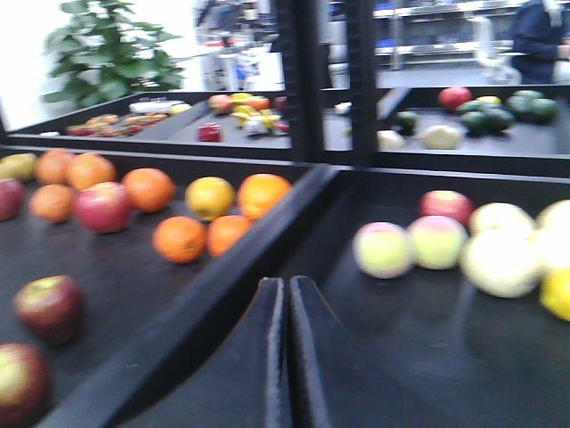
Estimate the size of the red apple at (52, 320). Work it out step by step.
Actual size ≈ 8.0 cm
Opposite edges: (44, 279), (57, 344)
Size in pixels = √((57 − 44)² + (344 − 279)²) = 66 px
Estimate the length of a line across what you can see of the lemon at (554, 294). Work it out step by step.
Actual size ≈ 5.1 cm
Opposite edges: (554, 269), (554, 314)
Size in pixels = 314 − 269 = 45 px
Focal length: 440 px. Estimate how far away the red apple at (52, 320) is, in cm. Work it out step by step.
Distance = focal length × actual size ÷ size in pixels = 440 × 8.0 ÷ 66 = 53.3 cm
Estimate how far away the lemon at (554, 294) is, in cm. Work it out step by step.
Distance = focal length × actual size ÷ size in pixels = 440 × 5.1 ÷ 45 = 49.9 cm
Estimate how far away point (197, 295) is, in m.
0.506
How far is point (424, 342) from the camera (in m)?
0.504
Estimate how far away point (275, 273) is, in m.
0.608
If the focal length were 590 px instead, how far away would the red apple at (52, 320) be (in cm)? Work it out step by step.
Distance = focal length × actual size ÷ size in pixels = 590 × 8.0 ÷ 66 = 71.5 cm
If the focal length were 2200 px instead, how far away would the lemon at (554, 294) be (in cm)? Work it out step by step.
Distance = focal length × actual size ÷ size in pixels = 2200 × 5.1 ÷ 45 = 249.3 cm
